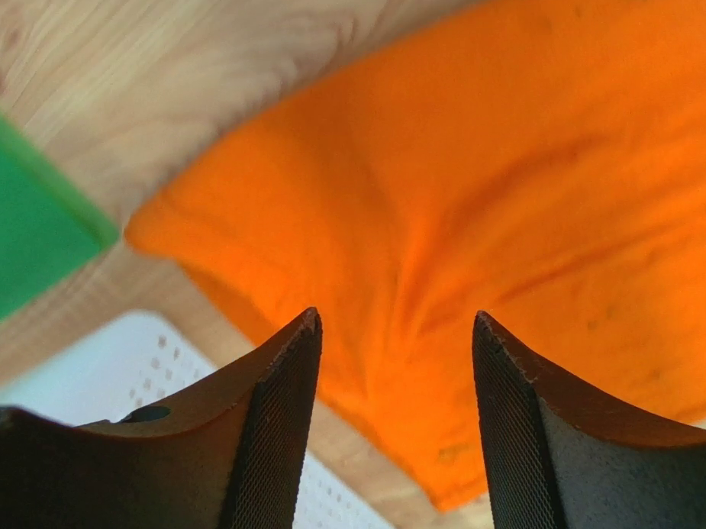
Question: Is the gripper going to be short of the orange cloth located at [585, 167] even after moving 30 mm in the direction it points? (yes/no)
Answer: Yes.

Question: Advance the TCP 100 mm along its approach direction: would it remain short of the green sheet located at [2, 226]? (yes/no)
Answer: No.

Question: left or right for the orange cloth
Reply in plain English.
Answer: Horizontally, the orange cloth is offset from the gripper to the right.

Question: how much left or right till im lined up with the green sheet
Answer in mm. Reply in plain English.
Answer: The lateral offset of the green sheet from the gripper fingertips is 189 mm to the left.

